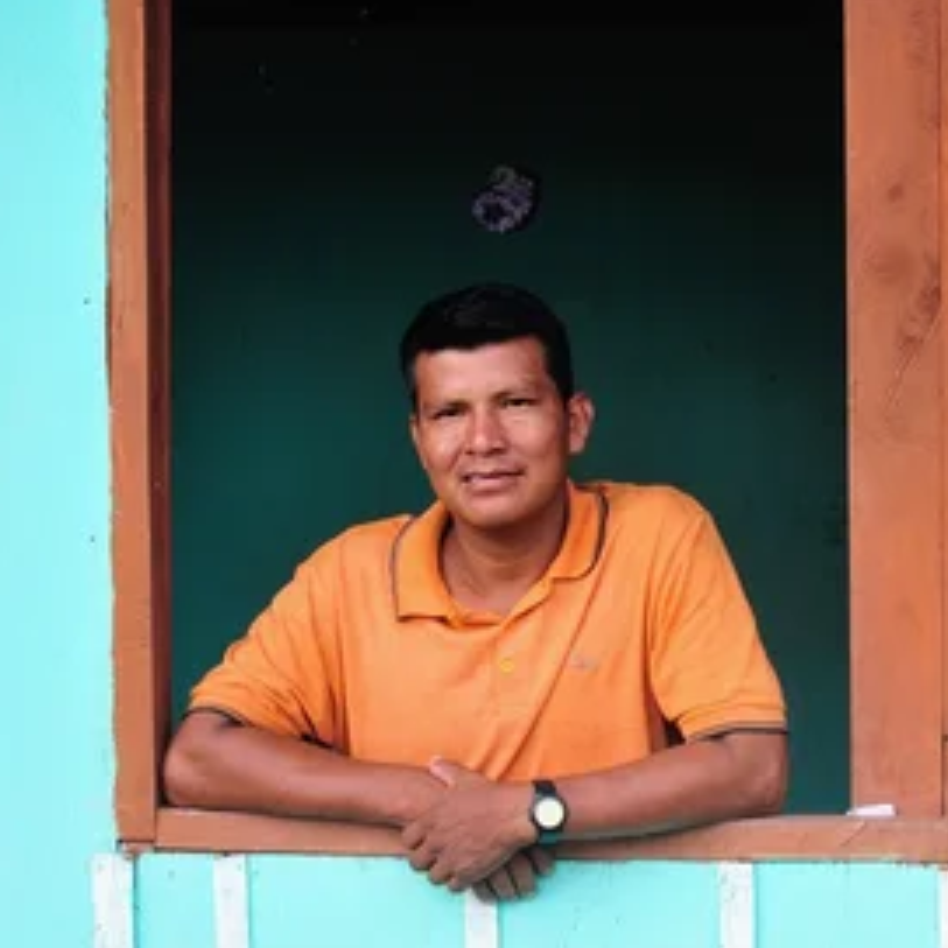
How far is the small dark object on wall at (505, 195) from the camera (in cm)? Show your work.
Endpoints: (505, 164), (505, 234)
Actual span ≈ 16.9 cm
Span in the image = 234 - 164 = 70 px
Focal length ≈ 2440 px
Distance from the camera = focal length * actual span / span in the image = 2440 * 16.9 / 70 = 589.1 cm
